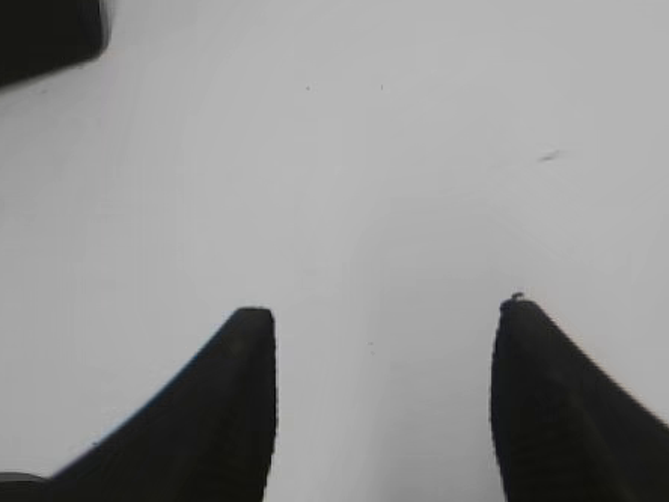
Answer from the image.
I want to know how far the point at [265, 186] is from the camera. 38.2cm.
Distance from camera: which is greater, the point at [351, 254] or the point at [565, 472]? The point at [351, 254].
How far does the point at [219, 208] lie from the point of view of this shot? 37.7cm.
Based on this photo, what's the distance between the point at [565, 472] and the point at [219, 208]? 30.9cm.
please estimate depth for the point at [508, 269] 34.6cm.
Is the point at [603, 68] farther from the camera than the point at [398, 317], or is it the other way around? The point at [603, 68].
